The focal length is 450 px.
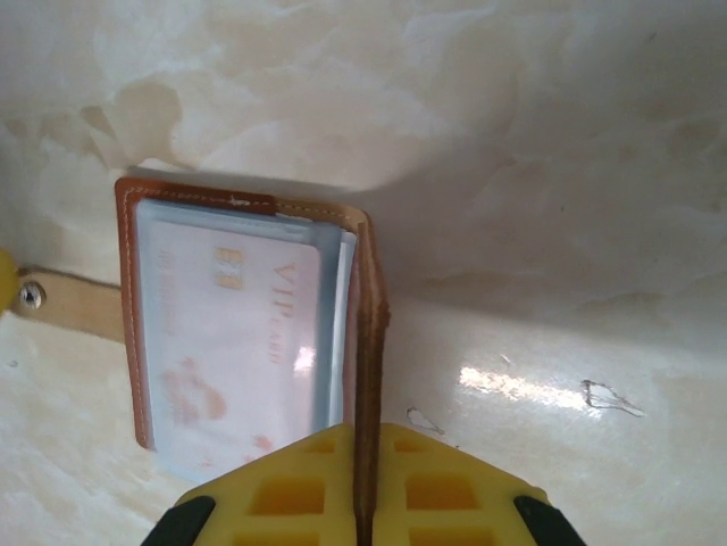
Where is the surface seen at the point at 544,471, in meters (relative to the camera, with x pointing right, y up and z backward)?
(0.053, -0.057, -0.130)

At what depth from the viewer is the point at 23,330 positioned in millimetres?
186

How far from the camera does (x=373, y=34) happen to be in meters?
0.113

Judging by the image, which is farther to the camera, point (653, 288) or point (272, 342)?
point (272, 342)

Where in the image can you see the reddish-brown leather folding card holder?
(370, 342)

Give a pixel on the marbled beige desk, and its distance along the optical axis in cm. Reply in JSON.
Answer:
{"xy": [545, 171], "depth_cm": 10.9}

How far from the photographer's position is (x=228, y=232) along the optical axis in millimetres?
130

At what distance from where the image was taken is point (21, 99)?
0.502 ft

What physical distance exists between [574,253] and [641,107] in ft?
0.117

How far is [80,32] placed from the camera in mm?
139

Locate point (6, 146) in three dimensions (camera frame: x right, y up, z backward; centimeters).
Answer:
(-13.0, 4.8, -16.1)

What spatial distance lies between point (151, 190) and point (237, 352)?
0.060 m

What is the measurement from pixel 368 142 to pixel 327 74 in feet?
0.069

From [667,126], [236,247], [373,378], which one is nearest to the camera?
[373,378]

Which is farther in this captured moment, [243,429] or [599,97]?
[243,429]

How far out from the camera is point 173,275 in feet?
0.461

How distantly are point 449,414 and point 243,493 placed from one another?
0.273 feet

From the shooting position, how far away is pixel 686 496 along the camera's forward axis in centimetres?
12.0

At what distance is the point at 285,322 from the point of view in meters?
0.132
